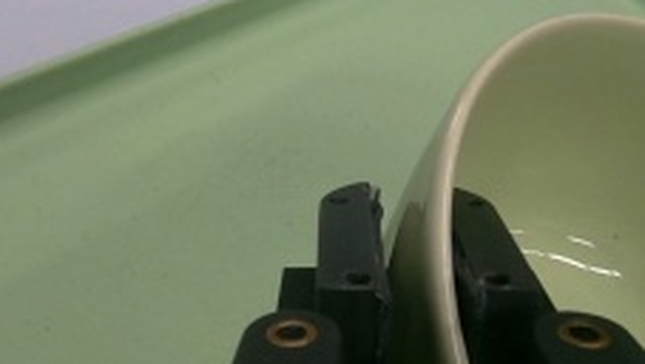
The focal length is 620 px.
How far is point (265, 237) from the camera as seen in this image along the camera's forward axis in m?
0.160

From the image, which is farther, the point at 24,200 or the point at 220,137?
the point at 220,137

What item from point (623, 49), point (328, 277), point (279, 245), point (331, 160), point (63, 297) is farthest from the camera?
point (331, 160)

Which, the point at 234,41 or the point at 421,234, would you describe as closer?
the point at 421,234

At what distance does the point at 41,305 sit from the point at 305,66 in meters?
0.106

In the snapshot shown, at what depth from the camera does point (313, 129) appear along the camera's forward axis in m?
0.185

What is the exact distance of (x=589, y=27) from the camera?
101 mm

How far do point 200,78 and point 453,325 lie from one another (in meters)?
0.131

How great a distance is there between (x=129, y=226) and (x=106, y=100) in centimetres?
3.9

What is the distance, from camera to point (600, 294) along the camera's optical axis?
156 millimetres

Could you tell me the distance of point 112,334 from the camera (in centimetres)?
13.7

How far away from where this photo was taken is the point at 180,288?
147 millimetres

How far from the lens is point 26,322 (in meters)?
0.133

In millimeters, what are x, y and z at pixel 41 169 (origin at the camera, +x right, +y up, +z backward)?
(-69, 3, -154)

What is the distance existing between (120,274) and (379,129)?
0.292 feet

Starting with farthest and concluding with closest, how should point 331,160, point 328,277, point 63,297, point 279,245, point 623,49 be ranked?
point 331,160
point 279,245
point 63,297
point 623,49
point 328,277

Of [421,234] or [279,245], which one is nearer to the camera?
[421,234]

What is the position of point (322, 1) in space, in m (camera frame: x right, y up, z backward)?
(0.000, 0.063, -0.217)

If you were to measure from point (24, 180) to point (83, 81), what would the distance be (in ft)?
0.104

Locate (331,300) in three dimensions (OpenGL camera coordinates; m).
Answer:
(0.001, -0.014, -0.075)

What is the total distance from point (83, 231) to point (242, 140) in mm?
50

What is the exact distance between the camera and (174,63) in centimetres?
18.3

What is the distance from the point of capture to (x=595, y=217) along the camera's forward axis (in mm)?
147
